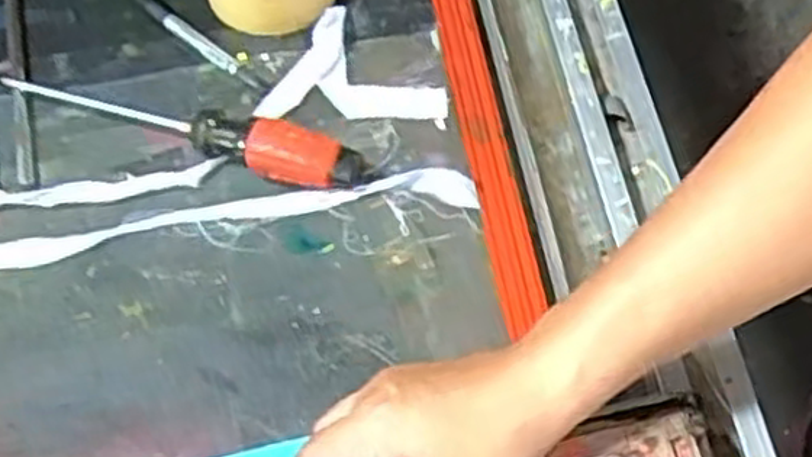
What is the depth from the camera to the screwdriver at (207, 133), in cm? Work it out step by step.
Edge pixels: (12, 78), (348, 188)
True size parallel to the image plane ≈ 22.1 cm
Apparent size = √((348 − 12)² + (188 − 78)²) = 354 px
Focal length ≈ 960 px
Depth = focal length × true size ÷ apparent size = 960 × 22.1 ÷ 354 = 59.9 cm
